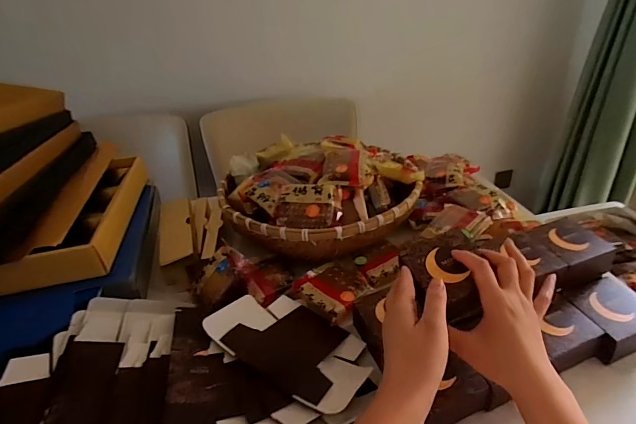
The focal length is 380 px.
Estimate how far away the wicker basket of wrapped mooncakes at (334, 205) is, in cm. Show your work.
Opposite edges: (217, 190), (421, 194)
Real size ≈ 36.3 cm
Size in pixels = √((421 − 217)² + (194 − 190)²) = 204 px
Depth = focal length × real size ÷ size in pixels = 380 × 36.3 ÷ 204 = 67.6 cm
